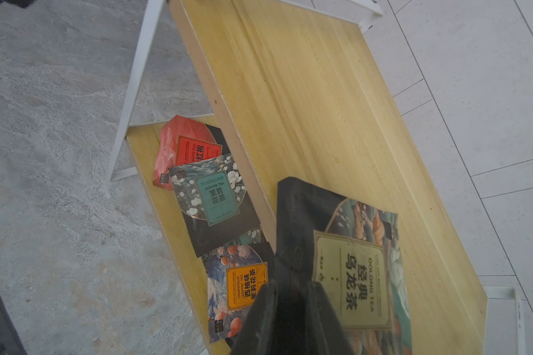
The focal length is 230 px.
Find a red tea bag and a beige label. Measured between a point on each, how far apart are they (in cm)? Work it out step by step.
Red tea bag: pixel (180, 152), depth ≈ 25.8 cm
Beige label: pixel (356, 274), depth ≈ 12.2 cm
Gap in the image plane ≈ 16.9 cm
Depth gap = 25.8 − 12.2 = 13.6 cm
Distance = √(gap in the image plane² + depth gap²) = √(16.9² + 13.6²) = 21.7 cm
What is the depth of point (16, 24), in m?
0.349
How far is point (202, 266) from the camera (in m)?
0.241
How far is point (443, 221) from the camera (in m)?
0.220
